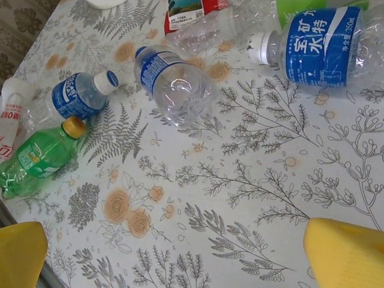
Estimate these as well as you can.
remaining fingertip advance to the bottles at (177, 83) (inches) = 7.1
